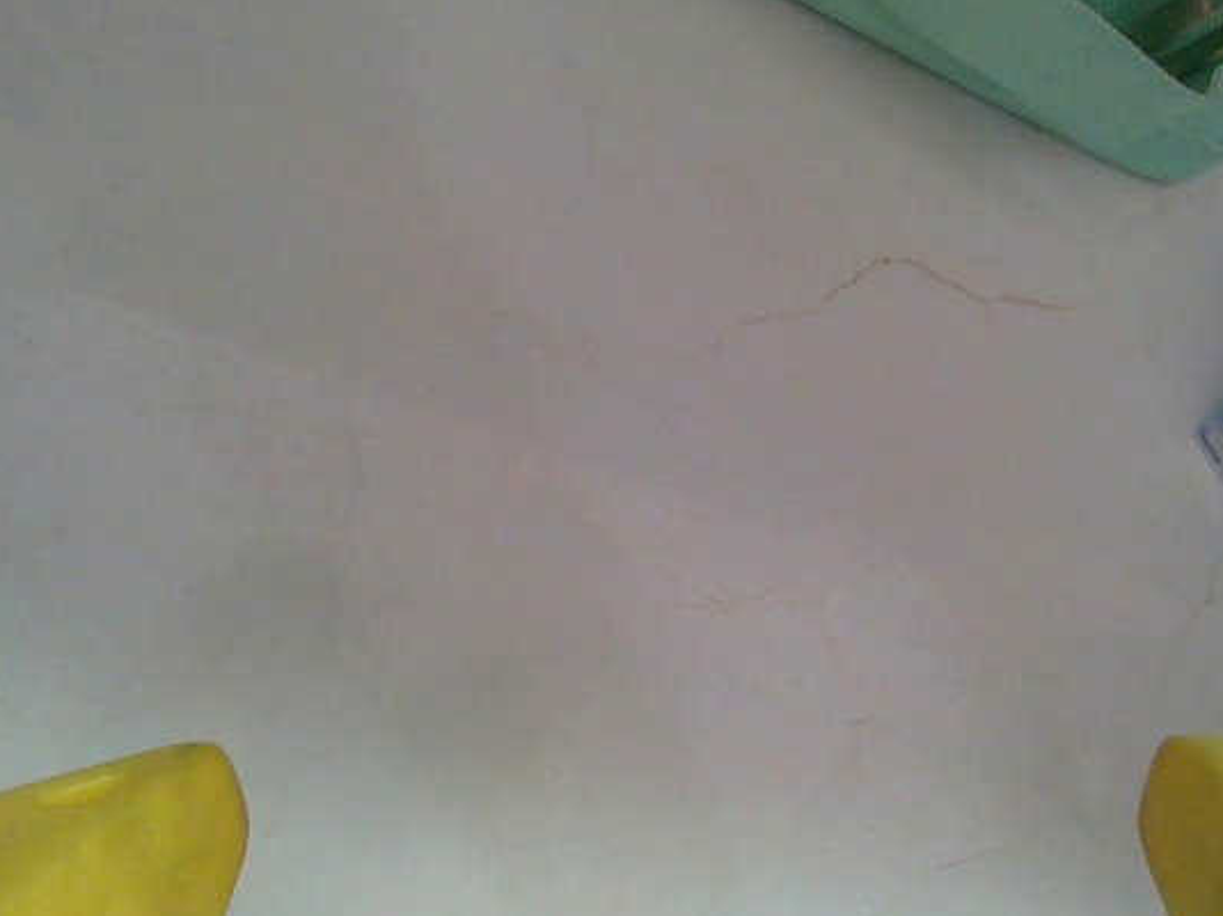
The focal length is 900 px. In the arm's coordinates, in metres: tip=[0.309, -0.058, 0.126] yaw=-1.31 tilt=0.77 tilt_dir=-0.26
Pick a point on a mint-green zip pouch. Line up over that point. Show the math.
Mint-green zip pouch: at (1164, 35)
Going straight down, the gripper lands at: (461, 712)
Offset right in the picture ≈ 0.162 m
Offset up in the picture ≈ 0.168 m
Picture right, in the arm's axes = (cos(yaw), sin(yaw)) = (cos(-1.31), sin(-1.31)) = (0.258, -0.966)
Picture up, in the arm's axes = (-sin(yaw), cos(yaw)) = (0.966, 0.258)
Move = offset right * picture right + offset up * picture up = 0.162 * (0.258, -0.966) + 0.168 * (0.966, 0.258) = (0.204, -0.113) m
New position = tip + move = (0.309, -0.058) + (0.204, -0.113) = (0.513, -0.171) m
Length of the move = sqrt(0.204^2 + (-0.113)^2) = 0.233 m
Already lined up (within 0.02 m)? 0.233 >= 0.02, so no
